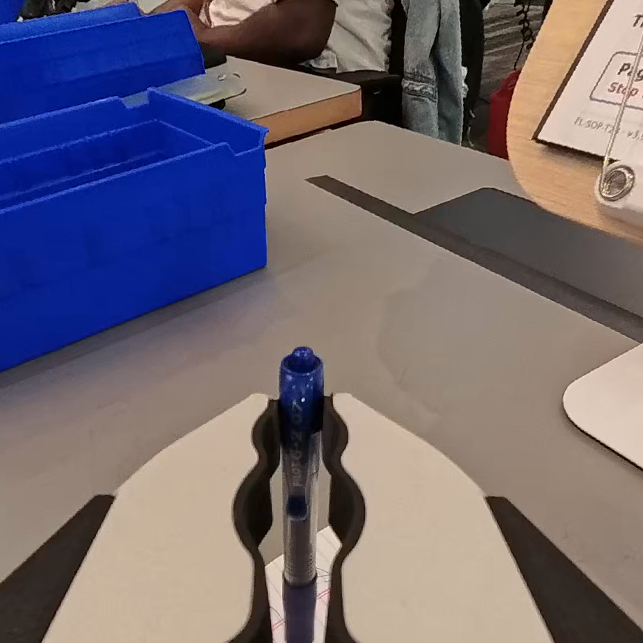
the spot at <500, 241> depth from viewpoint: 488 mm
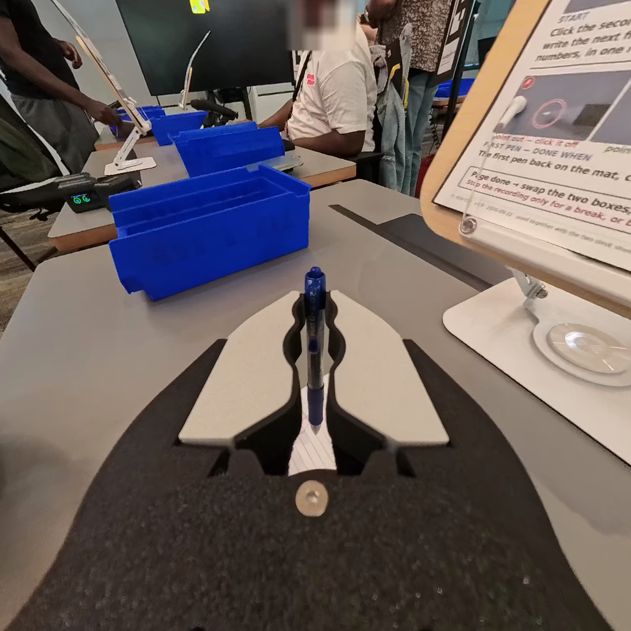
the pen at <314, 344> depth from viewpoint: 148 mm
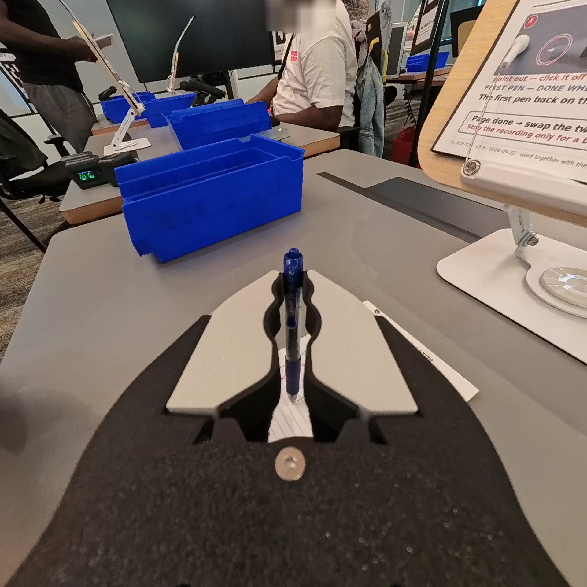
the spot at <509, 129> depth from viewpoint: 188 mm
